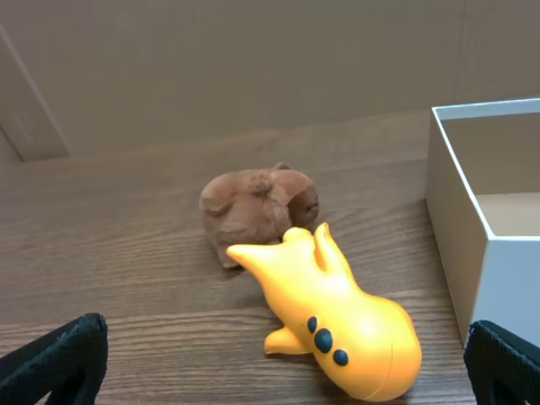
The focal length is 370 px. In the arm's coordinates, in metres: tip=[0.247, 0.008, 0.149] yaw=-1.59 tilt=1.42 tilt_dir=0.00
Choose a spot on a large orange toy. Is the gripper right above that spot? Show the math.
Large orange toy: pixel (350, 326)
Spot straight below the gripper: below the image
Gap right in the image ≈ 0.022 m
Gap up in the image ≈ 0.070 m
Image right, in the arm's axes = (cos(yaw), sin(yaw)) = (cos(-1.59), sin(-1.59)) = (-0.019, -1.000)
Image up, in the arm's axes = (-sin(yaw), cos(yaw)) = (1.000, -0.019)
Move = gap right × image right + gap up × image up = 0.022 × (-0.019, -1.000) + 0.070 × (1.000, -0.019) = (0.070, -0.023) m
Target = tip + move = (0.247, 0.008) + (0.070, -0.023) = (0.317, -0.015) m
Length of the move = √(0.070² + (-0.023)²) = 0.074 m
Lined up (within 0.02 m)? 0.074 ≥ 0.02, so no
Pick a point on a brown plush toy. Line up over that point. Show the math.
Brown plush toy: pixel (258, 201)
Spot straight below the gripper: below the image
Gap right in the image ≈ -0.043 m
Gap up in the image ≈ 0.210 m
Image right, in the arm's axes = (cos(yaw), sin(yaw)) = (cos(-1.59), sin(-1.59)) = (-0.019, -1.000)
Image up, in the arm's axes = (-sin(yaw), cos(yaw)) = (1.000, -0.019)
Move = gap right × image right + gap up × image up = -0.043 × (-0.019, -1.000) + 0.210 × (1.000, -0.019) = (0.211, 0.039) m
Target = tip + move = (0.247, 0.008) + (0.211, 0.039) = (0.458, 0.047) m
Length of the move = √(0.211² + 0.039²) = 0.215 m
Already lined up (within 0.02 m)? 0.215 ≥ 0.02, so no
